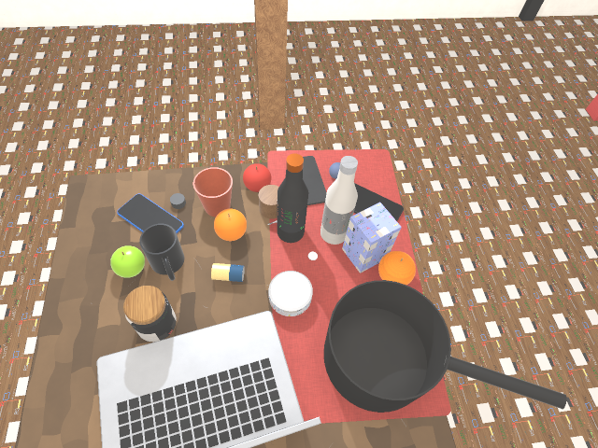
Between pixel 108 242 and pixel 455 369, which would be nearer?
pixel 455 369

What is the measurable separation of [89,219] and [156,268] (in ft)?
0.706

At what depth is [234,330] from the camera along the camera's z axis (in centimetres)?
79.6

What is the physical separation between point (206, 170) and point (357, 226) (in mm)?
345

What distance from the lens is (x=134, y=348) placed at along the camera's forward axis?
76.9 centimetres

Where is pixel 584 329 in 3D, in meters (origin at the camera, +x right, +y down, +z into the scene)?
(1.179, 0.438, 1.769)

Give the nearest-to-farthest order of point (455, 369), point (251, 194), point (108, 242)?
point (455, 369), point (108, 242), point (251, 194)

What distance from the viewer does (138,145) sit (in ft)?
7.254

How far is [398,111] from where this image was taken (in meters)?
2.449

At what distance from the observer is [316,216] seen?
37.89 inches

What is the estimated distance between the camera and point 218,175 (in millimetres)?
928

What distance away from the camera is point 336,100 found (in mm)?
2476

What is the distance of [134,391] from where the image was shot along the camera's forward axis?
729 mm

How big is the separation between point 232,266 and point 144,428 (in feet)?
1.033

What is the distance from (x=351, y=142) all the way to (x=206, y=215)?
1.492m

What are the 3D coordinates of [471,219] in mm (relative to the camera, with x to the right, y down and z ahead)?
(826, -20, 2052)

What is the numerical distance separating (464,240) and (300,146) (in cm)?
94.6

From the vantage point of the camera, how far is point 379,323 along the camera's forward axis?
82.6 centimetres

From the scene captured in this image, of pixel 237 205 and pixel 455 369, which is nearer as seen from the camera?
pixel 455 369

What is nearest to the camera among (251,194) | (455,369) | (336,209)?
(455,369)

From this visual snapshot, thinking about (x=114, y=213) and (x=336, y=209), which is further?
(x=114, y=213)

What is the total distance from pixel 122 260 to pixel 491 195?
6.117 ft

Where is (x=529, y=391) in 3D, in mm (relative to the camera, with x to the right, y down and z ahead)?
(344, 251, 641)
